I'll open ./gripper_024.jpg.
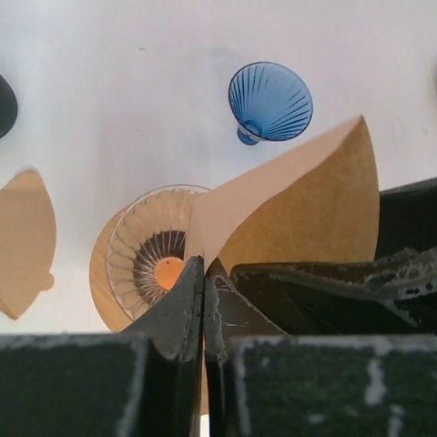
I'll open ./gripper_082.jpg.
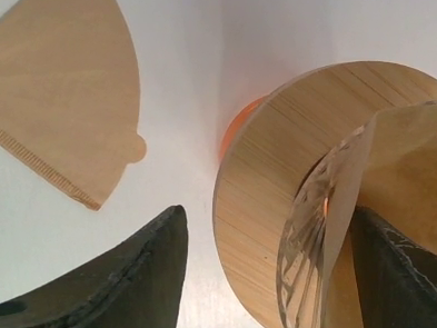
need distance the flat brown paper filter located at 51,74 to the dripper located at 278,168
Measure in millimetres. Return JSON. {"answer_mm": 182}
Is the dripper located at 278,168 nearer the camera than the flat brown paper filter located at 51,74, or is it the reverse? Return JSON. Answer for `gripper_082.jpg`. {"answer": "dripper"}
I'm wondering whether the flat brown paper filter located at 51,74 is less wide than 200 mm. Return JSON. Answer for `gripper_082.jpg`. {"answer": true}
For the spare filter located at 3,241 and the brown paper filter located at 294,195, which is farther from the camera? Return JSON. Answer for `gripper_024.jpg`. {"answer": "spare filter"}
